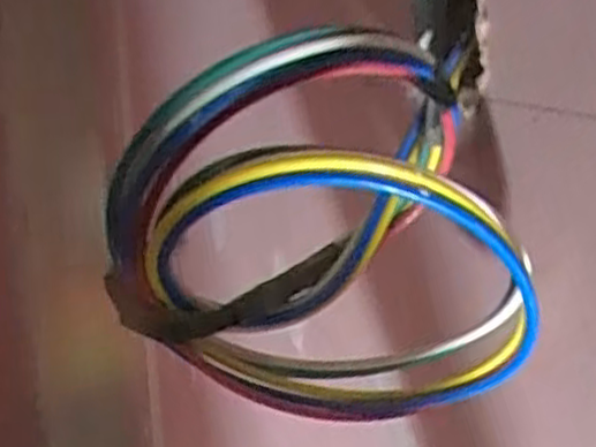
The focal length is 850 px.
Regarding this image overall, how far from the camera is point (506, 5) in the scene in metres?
0.26

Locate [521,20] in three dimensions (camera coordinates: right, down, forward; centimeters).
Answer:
(6.7, -6.1, 25.3)

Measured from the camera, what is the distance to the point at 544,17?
24.0cm

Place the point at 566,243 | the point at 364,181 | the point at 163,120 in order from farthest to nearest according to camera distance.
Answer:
the point at 566,243
the point at 163,120
the point at 364,181

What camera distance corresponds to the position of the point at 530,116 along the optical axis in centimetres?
25.5

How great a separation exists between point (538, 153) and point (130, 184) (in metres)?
0.12

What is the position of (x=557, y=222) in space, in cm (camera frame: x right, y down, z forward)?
(7.7, 0.0, 25.2)

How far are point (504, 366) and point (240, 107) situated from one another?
10.8 cm

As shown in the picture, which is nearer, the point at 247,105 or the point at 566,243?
the point at 247,105

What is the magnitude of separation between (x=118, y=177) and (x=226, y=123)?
1.32 inches

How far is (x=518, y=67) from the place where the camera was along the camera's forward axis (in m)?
0.26

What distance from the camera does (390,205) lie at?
292 mm

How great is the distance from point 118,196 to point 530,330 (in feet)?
0.40

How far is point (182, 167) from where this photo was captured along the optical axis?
23.1cm

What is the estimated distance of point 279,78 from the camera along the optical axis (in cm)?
22.1

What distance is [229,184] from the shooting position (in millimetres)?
207

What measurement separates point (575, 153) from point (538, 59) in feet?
0.10

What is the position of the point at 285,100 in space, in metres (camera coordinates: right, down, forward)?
(-0.004, -0.034, 0.232)

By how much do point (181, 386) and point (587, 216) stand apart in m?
1.65

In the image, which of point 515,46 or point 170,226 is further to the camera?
point 515,46

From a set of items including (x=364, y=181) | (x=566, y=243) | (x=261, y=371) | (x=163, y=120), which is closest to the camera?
(x=364, y=181)

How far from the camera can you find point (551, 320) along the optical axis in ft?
0.84

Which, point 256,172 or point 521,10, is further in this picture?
point 521,10
